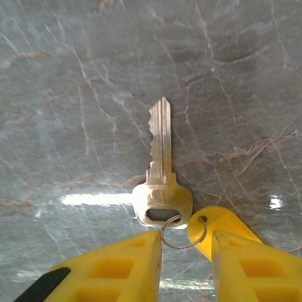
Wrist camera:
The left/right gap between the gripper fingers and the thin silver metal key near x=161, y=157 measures 10 mm to the left.
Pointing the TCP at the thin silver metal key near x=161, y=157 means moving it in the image up.
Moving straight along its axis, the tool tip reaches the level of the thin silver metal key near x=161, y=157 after 16 mm.
